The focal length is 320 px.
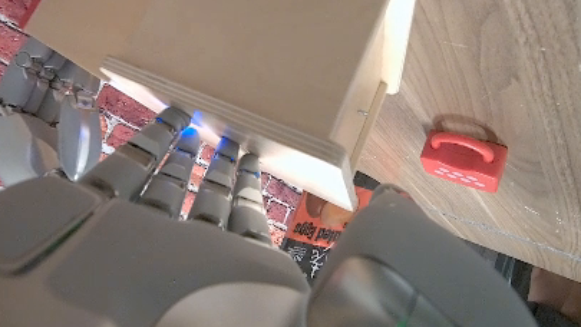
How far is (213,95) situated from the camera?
0.131 meters

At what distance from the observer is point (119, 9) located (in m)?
0.194

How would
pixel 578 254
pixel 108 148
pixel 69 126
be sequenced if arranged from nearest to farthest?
pixel 69 126
pixel 578 254
pixel 108 148

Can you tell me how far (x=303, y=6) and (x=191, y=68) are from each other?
0.195ft

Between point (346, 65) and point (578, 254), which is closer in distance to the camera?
point (346, 65)

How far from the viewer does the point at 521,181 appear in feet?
1.245

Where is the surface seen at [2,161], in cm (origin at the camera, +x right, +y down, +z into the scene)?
(-24.9, -0.1, 24.7)

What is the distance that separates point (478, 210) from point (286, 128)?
1.728ft

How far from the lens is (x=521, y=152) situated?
0.318 m

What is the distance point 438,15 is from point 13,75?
0.329 meters

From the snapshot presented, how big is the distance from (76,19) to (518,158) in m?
0.393

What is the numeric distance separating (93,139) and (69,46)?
7.9 cm

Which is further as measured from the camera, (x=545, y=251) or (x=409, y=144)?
(x=545, y=251)

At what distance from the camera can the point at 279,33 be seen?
146 mm

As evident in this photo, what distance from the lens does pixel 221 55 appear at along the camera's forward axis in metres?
0.138

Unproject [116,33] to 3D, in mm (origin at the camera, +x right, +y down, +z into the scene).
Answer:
(-114, -78, 192)

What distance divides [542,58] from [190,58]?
0.643 ft

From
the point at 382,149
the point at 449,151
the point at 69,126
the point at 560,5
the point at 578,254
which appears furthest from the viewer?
the point at 578,254

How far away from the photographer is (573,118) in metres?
0.239

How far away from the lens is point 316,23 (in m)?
0.147

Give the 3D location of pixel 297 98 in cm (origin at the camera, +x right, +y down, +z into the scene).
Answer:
(0.2, -2.6, 13.9)

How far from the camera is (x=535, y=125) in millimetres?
265

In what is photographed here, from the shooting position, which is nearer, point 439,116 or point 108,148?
point 439,116
